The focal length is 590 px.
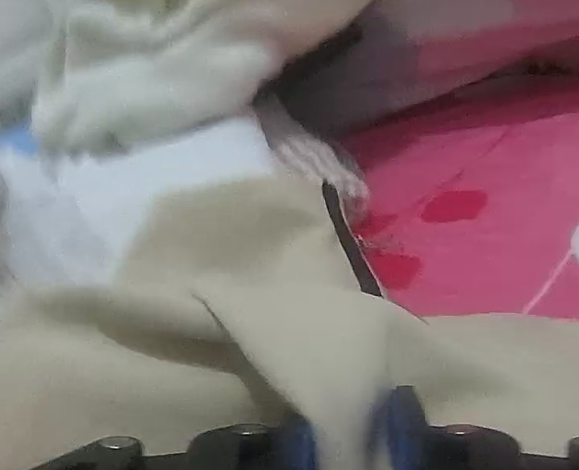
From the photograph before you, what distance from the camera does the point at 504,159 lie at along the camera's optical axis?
465mm

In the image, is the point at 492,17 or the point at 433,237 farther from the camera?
the point at 492,17

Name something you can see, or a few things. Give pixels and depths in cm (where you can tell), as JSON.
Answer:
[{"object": "pink flowered bed sheet", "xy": [563, 158], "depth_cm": 44.2}, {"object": "cream garment", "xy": [522, 351]}]

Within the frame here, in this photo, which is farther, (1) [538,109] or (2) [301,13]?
(1) [538,109]

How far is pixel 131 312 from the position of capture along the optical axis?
152 millimetres

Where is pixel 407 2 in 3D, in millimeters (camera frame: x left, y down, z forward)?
(-98, -202, 486)

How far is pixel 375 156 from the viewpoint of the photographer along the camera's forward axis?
0.537 meters

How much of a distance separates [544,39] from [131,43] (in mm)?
345

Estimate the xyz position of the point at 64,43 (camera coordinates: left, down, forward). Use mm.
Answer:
(219, -183, 532)

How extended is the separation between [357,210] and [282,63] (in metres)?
0.139

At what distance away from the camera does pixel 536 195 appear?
0.405 meters

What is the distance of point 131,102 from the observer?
461 millimetres

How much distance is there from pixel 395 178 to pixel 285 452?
416mm

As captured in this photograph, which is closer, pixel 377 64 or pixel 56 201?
pixel 56 201

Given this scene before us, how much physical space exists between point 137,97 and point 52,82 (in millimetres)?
127

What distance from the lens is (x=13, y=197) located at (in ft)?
1.361

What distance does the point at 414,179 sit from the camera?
1.574 ft

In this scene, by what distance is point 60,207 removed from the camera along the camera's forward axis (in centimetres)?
38.1
